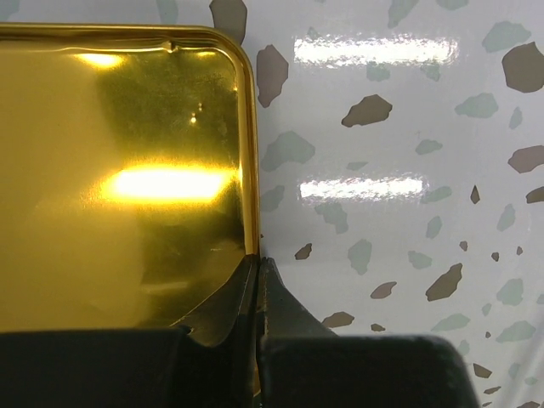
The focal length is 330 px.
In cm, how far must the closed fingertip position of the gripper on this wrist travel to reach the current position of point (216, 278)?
2.3

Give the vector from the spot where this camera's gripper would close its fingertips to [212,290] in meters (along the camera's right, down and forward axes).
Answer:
(-0.022, 0.015, 0.008)

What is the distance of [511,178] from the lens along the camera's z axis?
0.14m

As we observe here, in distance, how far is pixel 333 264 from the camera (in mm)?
158

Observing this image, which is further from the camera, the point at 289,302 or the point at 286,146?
the point at 286,146

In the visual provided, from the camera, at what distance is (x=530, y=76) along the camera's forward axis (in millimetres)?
125

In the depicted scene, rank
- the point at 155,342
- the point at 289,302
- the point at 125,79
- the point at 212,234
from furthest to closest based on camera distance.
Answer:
the point at 212,234 → the point at 125,79 → the point at 289,302 → the point at 155,342

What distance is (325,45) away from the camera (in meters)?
0.12

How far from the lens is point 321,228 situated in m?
0.15

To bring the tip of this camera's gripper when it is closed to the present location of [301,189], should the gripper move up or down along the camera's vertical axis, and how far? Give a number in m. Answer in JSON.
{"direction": "up", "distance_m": 0.031}

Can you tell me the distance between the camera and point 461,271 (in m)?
0.17

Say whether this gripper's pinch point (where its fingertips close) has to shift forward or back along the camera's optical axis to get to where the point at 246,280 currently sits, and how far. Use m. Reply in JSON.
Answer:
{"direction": "back", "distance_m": 0.040}

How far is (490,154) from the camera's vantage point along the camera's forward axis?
13.8 centimetres

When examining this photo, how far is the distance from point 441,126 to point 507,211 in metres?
0.06

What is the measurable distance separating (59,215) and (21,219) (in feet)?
0.05

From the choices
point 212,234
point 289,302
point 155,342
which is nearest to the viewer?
point 155,342

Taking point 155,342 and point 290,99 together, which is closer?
point 155,342

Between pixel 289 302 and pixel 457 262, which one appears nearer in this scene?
pixel 289 302

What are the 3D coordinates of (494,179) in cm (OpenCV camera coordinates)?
(9.5, -1.2, 14.3)

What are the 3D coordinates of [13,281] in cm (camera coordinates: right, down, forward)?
(-11.8, 3.4, 14.6)

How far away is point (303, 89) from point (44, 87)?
0.09 metres

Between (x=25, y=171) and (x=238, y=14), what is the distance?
100mm

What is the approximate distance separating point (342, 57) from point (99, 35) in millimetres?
85

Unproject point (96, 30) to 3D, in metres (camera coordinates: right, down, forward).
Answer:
(-0.061, -0.059, 0.110)

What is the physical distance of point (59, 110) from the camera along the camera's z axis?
12.0 cm

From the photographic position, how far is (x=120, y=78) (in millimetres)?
117

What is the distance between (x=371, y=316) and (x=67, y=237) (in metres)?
0.15
